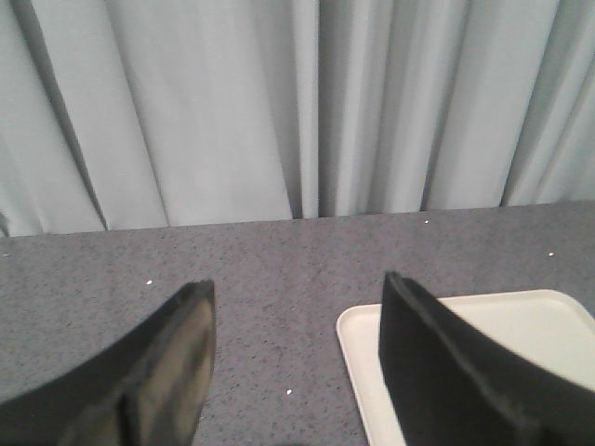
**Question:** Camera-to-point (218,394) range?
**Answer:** 0.468 m

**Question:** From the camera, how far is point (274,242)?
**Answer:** 0.674 m

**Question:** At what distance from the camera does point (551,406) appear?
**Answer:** 0.064 m

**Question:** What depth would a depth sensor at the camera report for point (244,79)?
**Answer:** 0.586 m

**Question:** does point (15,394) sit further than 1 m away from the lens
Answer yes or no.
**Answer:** no

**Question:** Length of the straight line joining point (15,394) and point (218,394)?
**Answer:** 0.204 m

